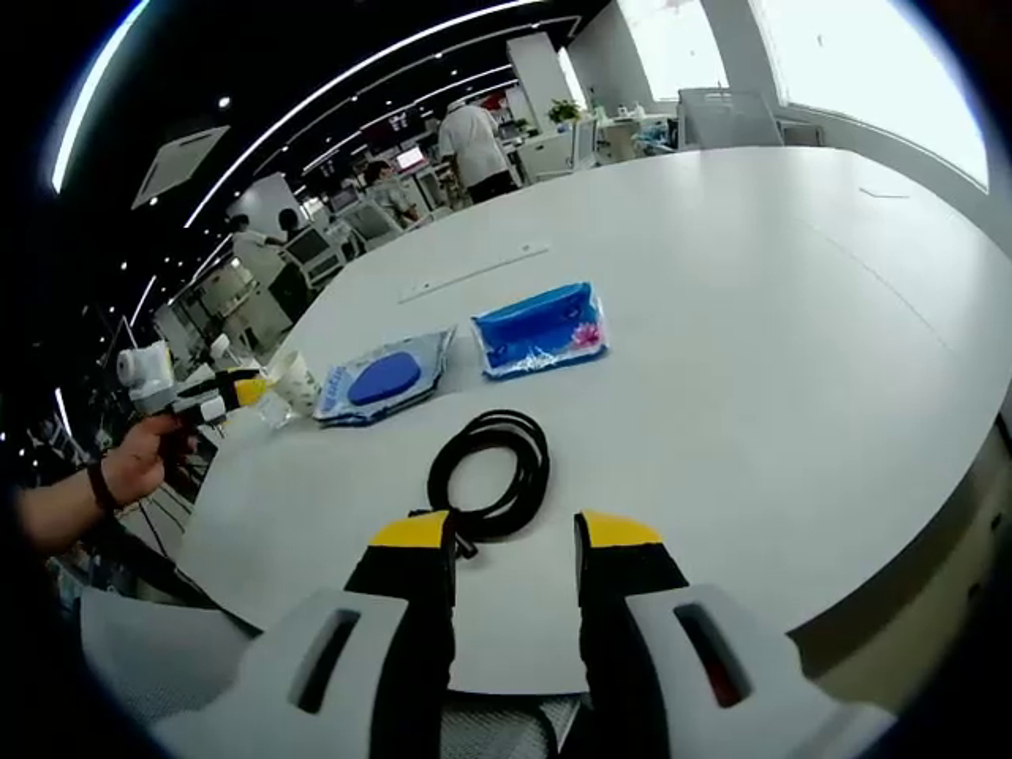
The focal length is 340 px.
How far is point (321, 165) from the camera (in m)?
2.656
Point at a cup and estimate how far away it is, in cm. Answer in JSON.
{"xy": [290, 380], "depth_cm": 38.8}
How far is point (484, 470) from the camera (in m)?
0.266
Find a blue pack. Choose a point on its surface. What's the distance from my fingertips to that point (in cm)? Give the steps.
Where the fingertips would meet: pixel (539, 510), depth: about 12.8 cm
Blue pack: pixel (541, 328), depth: about 34.9 cm
Forward = object depth - fingertip depth = 34.9 - 12.8 = 22.1 cm
Right of the fingertips: about 2.0 cm
Down from the fingertips: about -10.3 cm
Distance = sqrt(forward^2 + right^2 + down^2) = sqrt(22.1^2 + 2.0^2 + (-10.3)^2) = 24.5 cm
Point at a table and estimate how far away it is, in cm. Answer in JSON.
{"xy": [791, 315], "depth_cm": 25.1}
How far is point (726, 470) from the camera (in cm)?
18.8
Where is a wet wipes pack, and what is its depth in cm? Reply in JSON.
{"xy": [380, 380], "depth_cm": 40.1}
